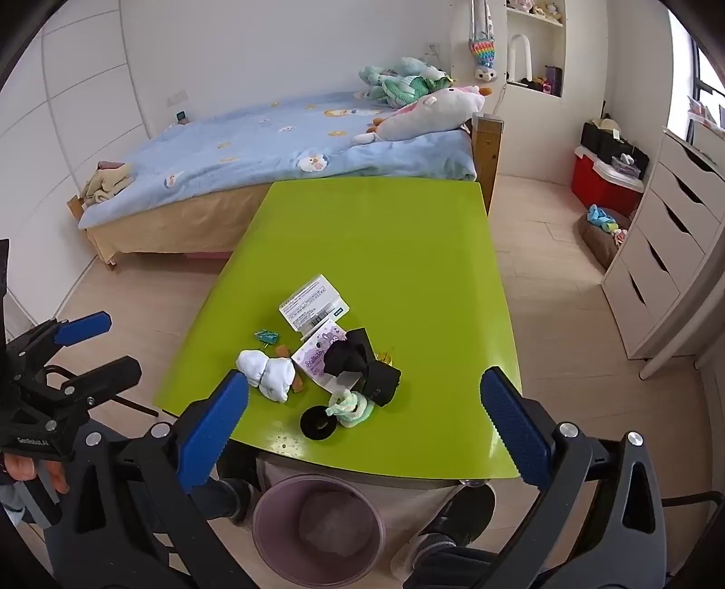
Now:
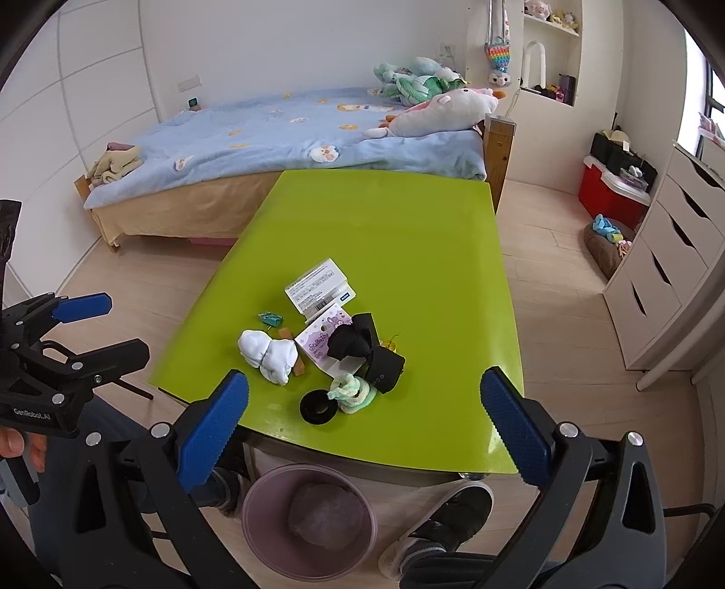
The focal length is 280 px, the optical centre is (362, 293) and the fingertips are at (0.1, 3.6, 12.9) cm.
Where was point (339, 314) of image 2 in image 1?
[333, 330]
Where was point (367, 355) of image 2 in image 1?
[363, 370]
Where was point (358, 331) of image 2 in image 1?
[353, 347]
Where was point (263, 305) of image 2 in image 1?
[259, 323]
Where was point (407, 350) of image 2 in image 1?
[403, 362]
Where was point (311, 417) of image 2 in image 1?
[312, 433]
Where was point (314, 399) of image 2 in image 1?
[313, 415]
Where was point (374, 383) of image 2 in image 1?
[371, 397]
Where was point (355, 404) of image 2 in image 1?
[354, 418]
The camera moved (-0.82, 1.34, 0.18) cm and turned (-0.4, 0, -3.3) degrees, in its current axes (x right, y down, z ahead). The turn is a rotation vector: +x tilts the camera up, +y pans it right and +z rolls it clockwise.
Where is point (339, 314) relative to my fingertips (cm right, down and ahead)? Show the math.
Match in image 1: (333, 330)
Lens distortion: small
Without the rotation = (333, 330) rotated by (0.4, 0, 3.3) degrees = (331, 326)
Shift in y = 326 − 314 = 12 px
Pixels from centre = 326 − 293 = 33 px
Depth = (focal length × move down − pixels from centre × move ahead) / shift = (280 × 1.34 − 33 × 0.18) / 12 = (375.2 − 5.94) / 12 = 369.26 / 12 = 30.8 cm
Right of the camera = (x − centre x) × depth / focal length = (339 − 362) × 30.8 / 280 = -2.5 cm
Down from the camera = (y − centre y) × depth / focal length = (314 − 293) × 30.8 / 280 = 2.3 cm
From the fingertips = (right, down, depth) − fingertips = (-2.5, 2.3, 30.8) − (0.1, 3.6, 12.9) = (-2.6, -1.3, 17.9) cm
Would closing now pinch that exact spot? no
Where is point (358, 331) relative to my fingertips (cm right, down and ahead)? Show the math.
Match in image 1: (353, 347)
Lens distortion: small
Without the rotation = (353, 347) rotated by (0.4, 0, 3.3) degrees = (350, 344)
Shift in y = 344 − 331 = 13 px
Pixels from centre = 344 − 293 = 51 px
Depth = (focal length × move down − pixels from centre × move ahead) / shift = (280 × 1.34 − 51 × 0.18) / 13 = (375.2 − 9.18) / 13 = 366.02 / 13 = 28.2 cm
Right of the camera = (x − centre x) × depth / focal length = (358 − 362) × 28.2 / 280 = -0.4 cm
Down from the camera = (y − centre y) × depth / focal length = (331 − 293) × 28.2 / 280 = 3.8 cm
From the fingertips = (right, down, depth) − fingertips = (-0.4, 3.8, 28.2) − (0.1, 3.6, 12.9) = (-0.5, 0.2, 15.3) cm
Would closing now pinch that exact spot? no
